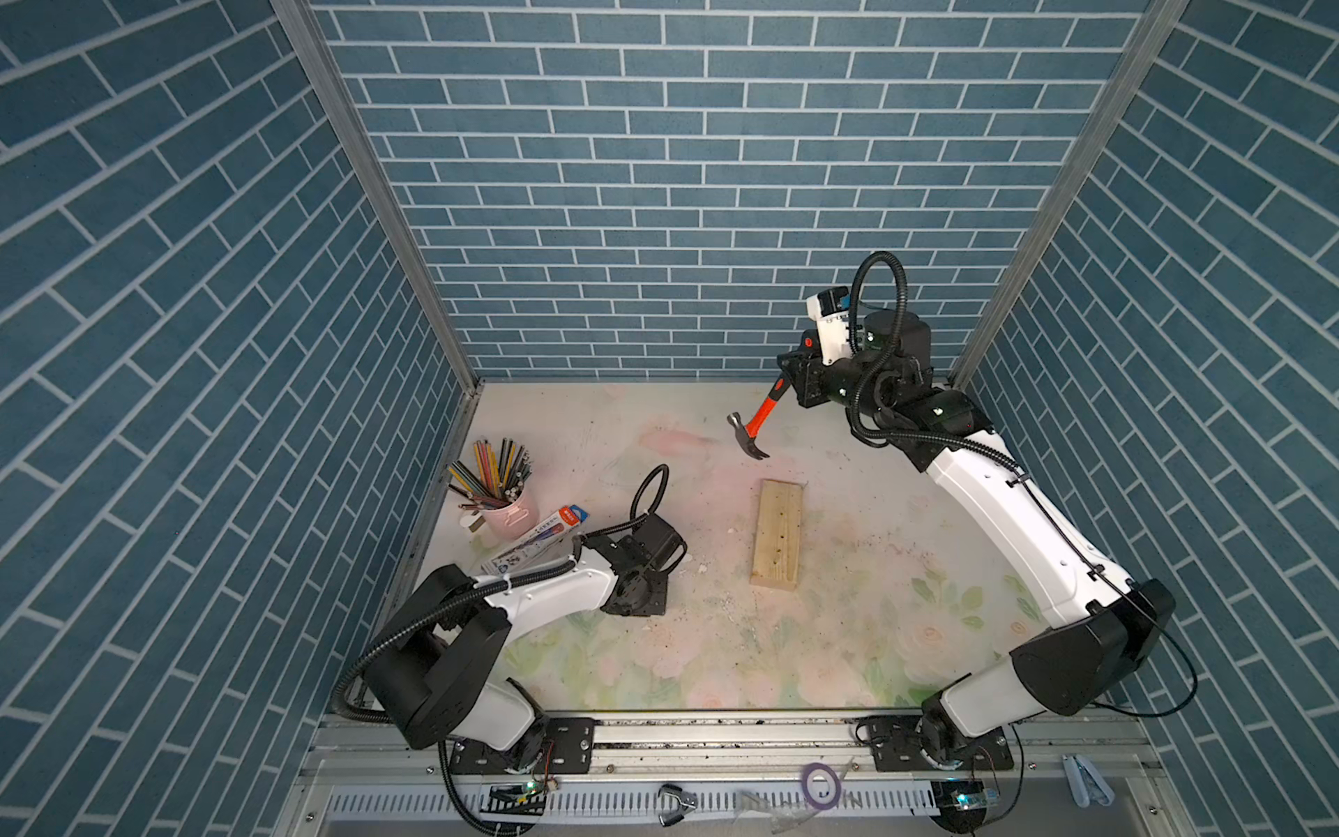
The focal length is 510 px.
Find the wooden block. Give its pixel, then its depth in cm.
(775, 563), 89.8 cm
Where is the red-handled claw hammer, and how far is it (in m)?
(745, 434), 0.863 m
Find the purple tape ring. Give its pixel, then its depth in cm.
(806, 773), 72.9 cm
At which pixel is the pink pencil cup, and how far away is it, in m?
(512, 522), 0.903 m
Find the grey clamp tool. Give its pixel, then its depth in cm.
(1086, 785), 71.1 cm
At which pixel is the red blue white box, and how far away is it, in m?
(566, 519), 0.984 m
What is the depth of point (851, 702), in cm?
79.7
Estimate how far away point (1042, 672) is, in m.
0.46
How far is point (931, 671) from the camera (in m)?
0.83
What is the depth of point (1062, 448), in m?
0.93
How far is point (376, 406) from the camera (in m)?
0.91
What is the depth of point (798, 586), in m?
0.90
